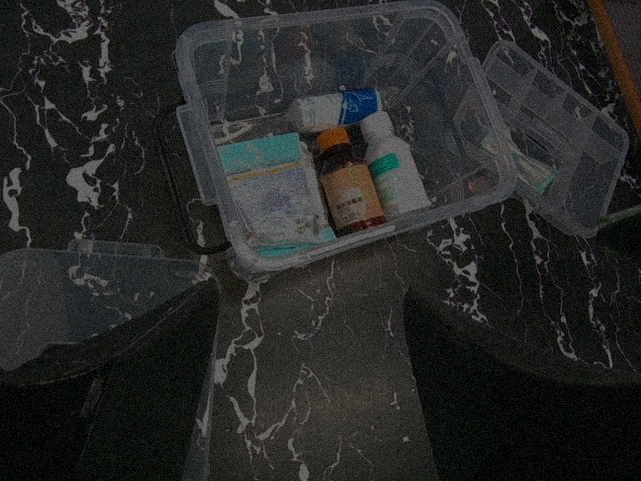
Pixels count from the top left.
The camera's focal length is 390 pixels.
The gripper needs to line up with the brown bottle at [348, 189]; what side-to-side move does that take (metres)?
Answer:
right 0.030
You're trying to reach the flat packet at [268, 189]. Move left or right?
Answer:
left
